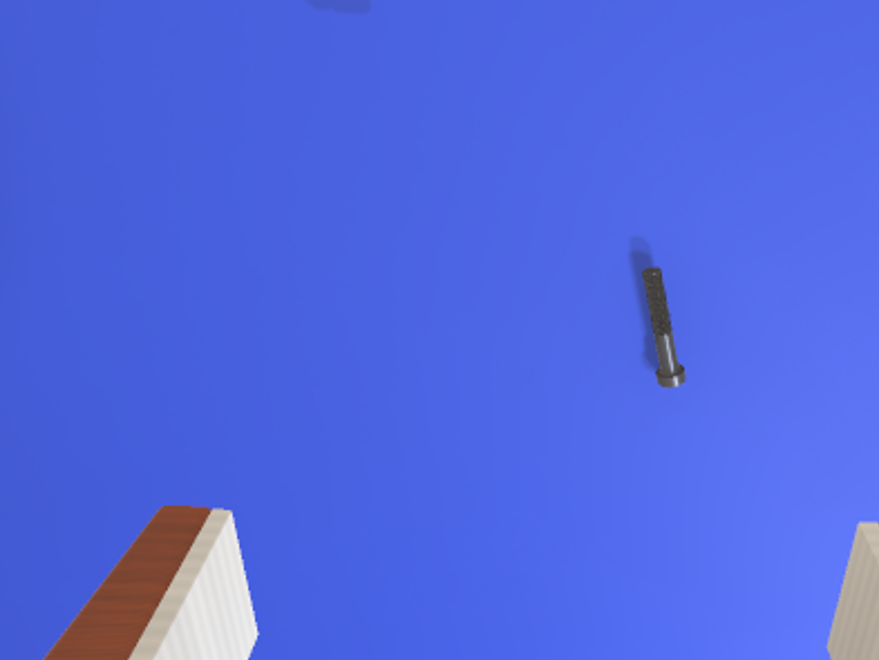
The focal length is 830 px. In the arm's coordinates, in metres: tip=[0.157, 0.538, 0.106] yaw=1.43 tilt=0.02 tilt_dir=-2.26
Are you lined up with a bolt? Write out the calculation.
Bolt: at (663, 330)
Spot straight below the gripper: (553, 271)
Error right in the image: about 0.023 m
Error up in the image: about -0.011 m
Image right, in the arm's axes = (cos(yaw), sin(yaw)) = (cos(1.43), sin(1.43)) = (0.140, 0.990)
Image up, in the arm's axes = (-sin(yaw), cos(yaw)) = (-0.990, 0.140)
Move = error right * image right + error up * image up = 0.023 * (0.140, 0.990) + (-0.011) * (-0.990, 0.140) = (0.014, 0.021) m
Goal = tip + move = (0.157, 0.538) + (0.014, 0.021) = (0.171, 0.559) m
Distance to move = sqrt(0.014^2 + 0.021^2) = 0.025 m
Lined up (within 0.02 m)? 0.025 >= 0.02, so no
